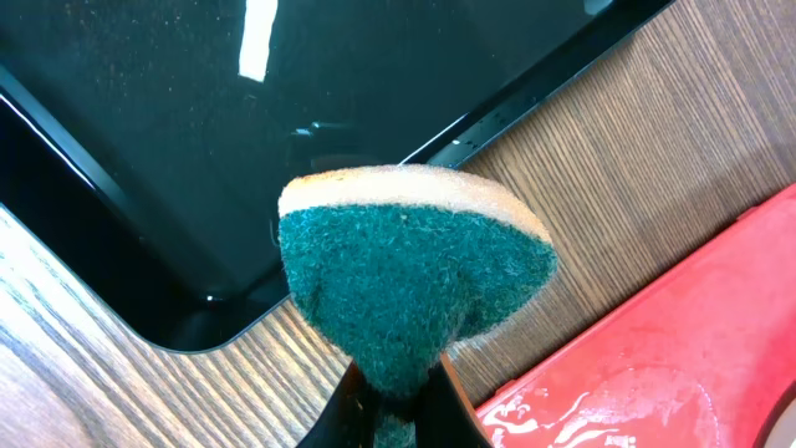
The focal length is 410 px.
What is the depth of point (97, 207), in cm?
16.8
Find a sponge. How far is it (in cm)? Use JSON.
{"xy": [418, 254], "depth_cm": 7.0}
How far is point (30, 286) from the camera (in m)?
0.18
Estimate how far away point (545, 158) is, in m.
0.21
